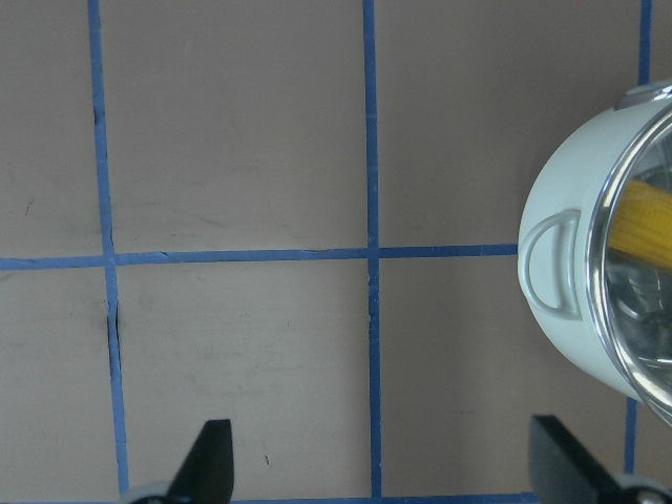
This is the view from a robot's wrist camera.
The distance from the camera to the yellow corn is 34.8 cm.
To line up on the yellow corn, the camera view shows the gripper should go up.
For a straight-on approach to the lid at pixel (628, 251), shift the end effector 20.1 cm right and 3.8 cm up.
